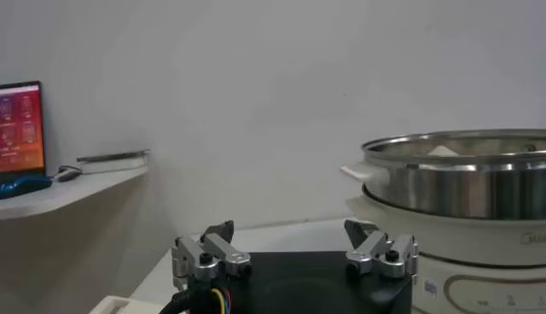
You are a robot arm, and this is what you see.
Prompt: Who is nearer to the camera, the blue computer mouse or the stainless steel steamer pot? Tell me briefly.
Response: Going with the stainless steel steamer pot.

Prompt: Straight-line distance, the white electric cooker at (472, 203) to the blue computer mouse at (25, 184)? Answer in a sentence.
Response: They're about 673 mm apart.

